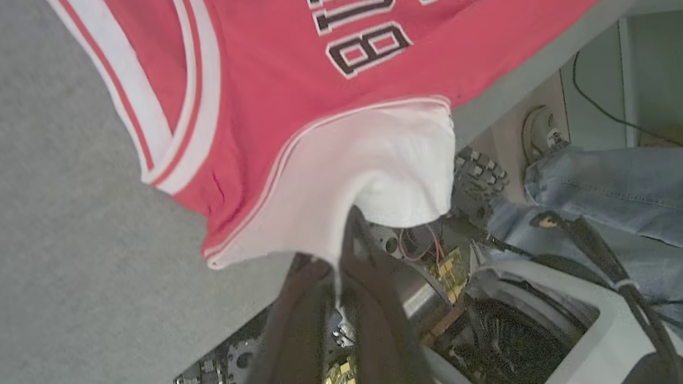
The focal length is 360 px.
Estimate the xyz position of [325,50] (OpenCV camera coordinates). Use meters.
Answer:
(-0.010, -0.089, 0.221)

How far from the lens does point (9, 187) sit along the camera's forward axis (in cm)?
16.3

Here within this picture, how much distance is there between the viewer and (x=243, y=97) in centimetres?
20.2

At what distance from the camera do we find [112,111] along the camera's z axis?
0.175 meters

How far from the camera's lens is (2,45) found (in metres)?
0.146

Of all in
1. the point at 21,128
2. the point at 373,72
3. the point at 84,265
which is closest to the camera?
the point at 21,128

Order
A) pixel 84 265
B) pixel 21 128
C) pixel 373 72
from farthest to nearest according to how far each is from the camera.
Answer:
1. pixel 373 72
2. pixel 84 265
3. pixel 21 128

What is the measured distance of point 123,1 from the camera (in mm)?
159

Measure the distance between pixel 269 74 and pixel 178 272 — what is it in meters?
0.135

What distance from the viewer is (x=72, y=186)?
0.579ft

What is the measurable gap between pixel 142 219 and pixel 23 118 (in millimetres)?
74

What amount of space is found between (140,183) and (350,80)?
0.462ft

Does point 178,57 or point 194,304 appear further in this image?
point 194,304

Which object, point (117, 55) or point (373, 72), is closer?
point (117, 55)

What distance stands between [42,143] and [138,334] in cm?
12.9

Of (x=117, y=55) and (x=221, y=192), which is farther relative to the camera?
(x=221, y=192)

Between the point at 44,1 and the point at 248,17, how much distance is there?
92 mm

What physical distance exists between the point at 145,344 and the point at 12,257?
0.095 meters

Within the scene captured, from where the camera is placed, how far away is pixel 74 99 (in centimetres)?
16.5

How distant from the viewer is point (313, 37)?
0.215 m

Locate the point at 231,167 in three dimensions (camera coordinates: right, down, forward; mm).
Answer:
(-62, -14, 200)

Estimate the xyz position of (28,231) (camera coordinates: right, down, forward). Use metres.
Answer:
(-0.157, 0.020, 0.172)

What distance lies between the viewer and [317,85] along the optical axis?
0.223 meters
